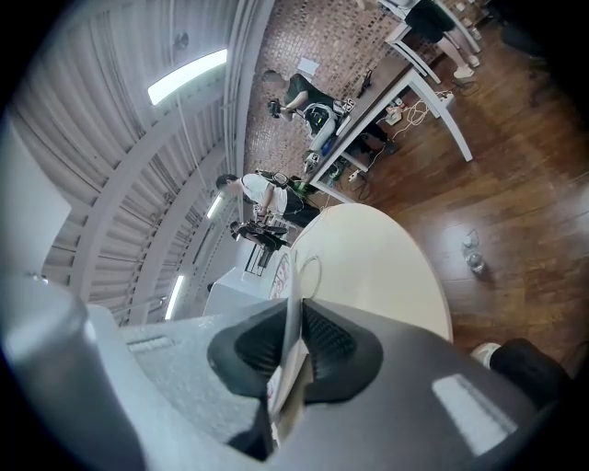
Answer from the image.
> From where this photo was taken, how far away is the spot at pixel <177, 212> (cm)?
223.9 cm.
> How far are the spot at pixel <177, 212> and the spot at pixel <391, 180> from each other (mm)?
3486 mm.
